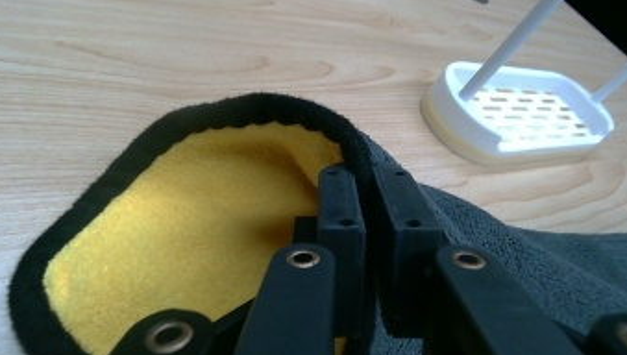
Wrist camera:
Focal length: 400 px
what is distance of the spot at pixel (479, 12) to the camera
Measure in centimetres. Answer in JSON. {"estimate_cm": 41.5}
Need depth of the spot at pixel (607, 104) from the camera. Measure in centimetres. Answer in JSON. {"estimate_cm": 38.9}
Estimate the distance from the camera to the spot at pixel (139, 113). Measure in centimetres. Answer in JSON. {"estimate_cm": 17.1}
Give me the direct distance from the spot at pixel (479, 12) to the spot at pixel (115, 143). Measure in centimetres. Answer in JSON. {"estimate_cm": 39.5}
